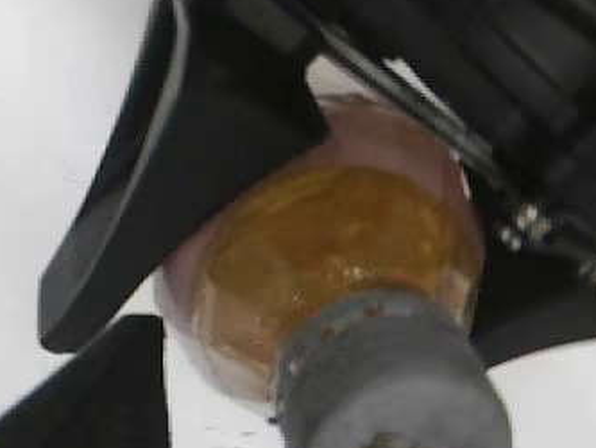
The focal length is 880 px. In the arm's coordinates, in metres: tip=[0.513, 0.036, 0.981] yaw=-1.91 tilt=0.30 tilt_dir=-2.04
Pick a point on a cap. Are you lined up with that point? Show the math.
Cap: at (392, 443)
Spot straight below the gripper: (402, 382)
Gap right in the picture: about -0.006 m
Gap up in the picture: about 0.001 m
Picture right, in the arm's axes = (cos(yaw), sin(yaw)) = (cos(-1.91), sin(-1.91)) = (-0.333, -0.943)
Picture up, in the arm's axes = (-sin(yaw), cos(yaw)) = (0.943, -0.333)
Move = gap right * picture right + gap up * picture up = -0.006 * (-0.333, -0.943) + 0.001 * (0.943, -0.333) = (0.003, 0.005) m
New position = tip + move = (0.513, 0.036) + (0.003, 0.005) = (0.516, 0.041) m
Distance to move = sqrt(0.003^2 + 0.005^2) = 0.006 m
Lined up (within 0.02 m)? 0.006 < 0.02, so yes
